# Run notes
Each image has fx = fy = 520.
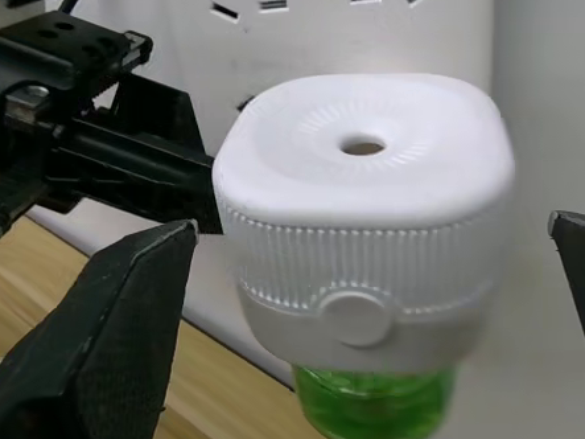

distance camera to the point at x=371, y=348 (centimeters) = 9.5
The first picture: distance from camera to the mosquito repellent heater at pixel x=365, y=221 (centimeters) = 8.2
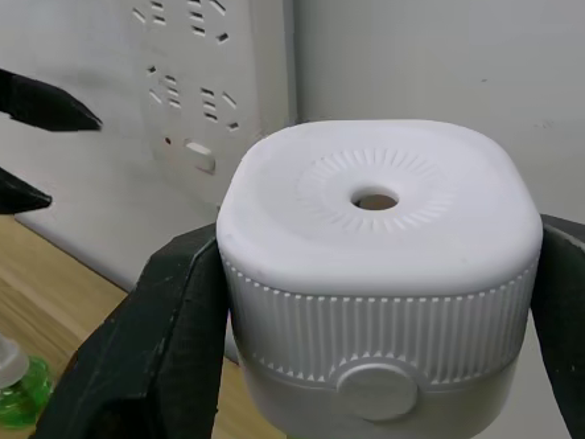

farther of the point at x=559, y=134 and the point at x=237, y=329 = point at x=559, y=134
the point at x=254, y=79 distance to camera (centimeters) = 20.9
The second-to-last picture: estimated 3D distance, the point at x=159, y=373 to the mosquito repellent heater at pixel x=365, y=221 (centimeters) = 4.1
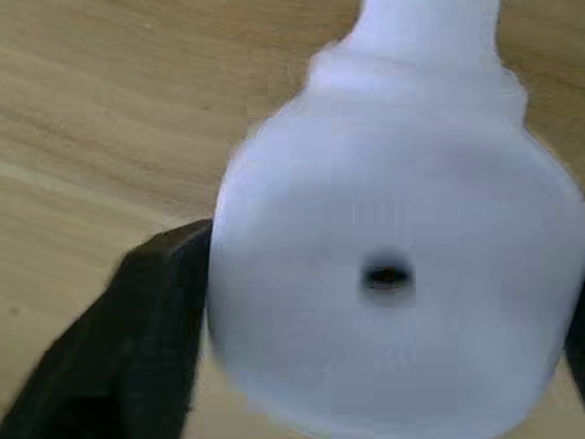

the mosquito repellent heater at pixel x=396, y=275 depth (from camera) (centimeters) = 8.1
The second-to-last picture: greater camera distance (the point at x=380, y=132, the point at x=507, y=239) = point at x=380, y=132
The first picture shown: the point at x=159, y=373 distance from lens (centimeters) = 8.6
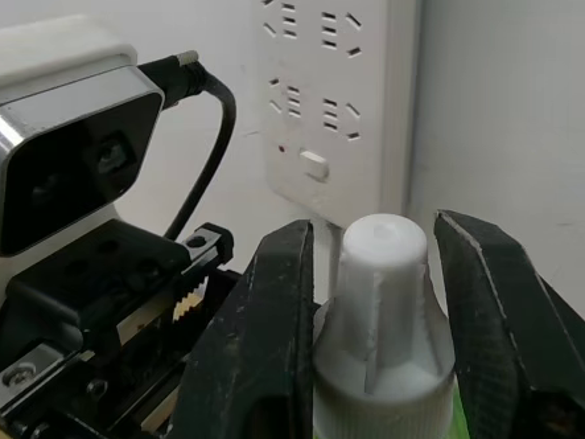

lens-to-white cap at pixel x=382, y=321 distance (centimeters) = 8.4
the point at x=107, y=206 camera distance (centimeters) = 15.8
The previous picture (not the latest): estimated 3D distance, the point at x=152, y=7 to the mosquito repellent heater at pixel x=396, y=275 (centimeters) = 8.3
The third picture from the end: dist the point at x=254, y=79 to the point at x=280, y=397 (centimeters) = 14.8
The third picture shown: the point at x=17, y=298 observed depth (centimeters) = 15.3
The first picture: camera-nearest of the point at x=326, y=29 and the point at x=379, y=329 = point at x=379, y=329
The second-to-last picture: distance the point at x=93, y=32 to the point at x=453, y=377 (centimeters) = 10.8
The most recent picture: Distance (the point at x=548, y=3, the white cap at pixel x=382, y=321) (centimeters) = 16.4
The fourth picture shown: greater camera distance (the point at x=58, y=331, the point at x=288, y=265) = point at x=58, y=331
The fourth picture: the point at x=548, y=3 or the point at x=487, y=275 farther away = point at x=548, y=3
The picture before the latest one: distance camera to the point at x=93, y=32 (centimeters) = 12.1
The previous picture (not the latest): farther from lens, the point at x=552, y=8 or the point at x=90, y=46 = point at x=90, y=46
